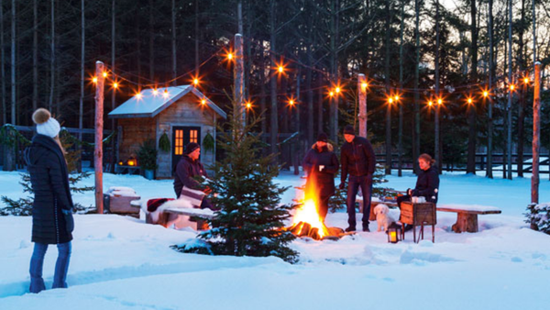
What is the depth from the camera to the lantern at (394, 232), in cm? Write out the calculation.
Edge pixels: (393, 222), (393, 243)
Actual size across the view ~ 36.4 cm
Size in pixels = 243 - 222 = 21 px
Focal length ~ 510 px
Depth = focal length * actual size / size in pixels = 510 * 36.4 / 21 = 884.0 cm
